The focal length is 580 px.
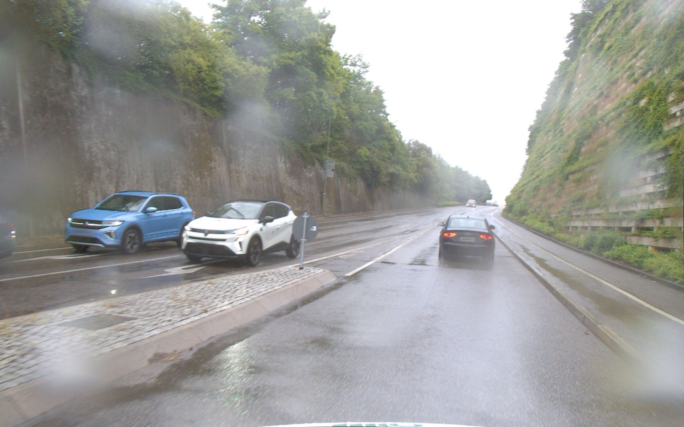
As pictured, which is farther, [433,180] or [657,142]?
[433,180]

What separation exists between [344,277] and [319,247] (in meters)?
7.01

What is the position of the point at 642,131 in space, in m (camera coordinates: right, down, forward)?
(11.96, -3.04, 23.32)

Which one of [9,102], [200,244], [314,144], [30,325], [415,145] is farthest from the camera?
[415,145]

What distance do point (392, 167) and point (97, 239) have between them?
50213 mm

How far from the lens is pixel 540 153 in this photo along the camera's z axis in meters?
57.6

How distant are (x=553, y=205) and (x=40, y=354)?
39166 millimetres

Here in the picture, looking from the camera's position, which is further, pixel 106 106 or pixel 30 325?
pixel 106 106

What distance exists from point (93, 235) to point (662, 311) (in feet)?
41.1

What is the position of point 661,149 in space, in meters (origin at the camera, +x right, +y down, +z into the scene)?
(10.97, -2.03, 20.09)

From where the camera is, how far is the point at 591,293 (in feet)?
35.9

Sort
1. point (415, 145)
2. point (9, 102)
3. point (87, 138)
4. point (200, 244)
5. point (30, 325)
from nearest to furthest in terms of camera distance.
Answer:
1. point (30, 325)
2. point (200, 244)
3. point (9, 102)
4. point (87, 138)
5. point (415, 145)

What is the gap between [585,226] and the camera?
91.1 ft

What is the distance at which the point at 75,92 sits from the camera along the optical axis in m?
18.7

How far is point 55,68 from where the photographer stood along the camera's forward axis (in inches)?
706

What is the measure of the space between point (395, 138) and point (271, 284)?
163 ft

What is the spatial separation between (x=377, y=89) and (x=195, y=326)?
53.5 meters

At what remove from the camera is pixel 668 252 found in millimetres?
15515

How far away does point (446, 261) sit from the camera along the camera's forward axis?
57.2ft

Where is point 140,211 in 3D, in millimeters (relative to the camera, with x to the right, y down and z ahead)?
(-5544, 46, 15370)

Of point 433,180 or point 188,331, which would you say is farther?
point 433,180

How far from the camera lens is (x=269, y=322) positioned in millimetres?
7378

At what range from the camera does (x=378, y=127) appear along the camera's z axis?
183ft
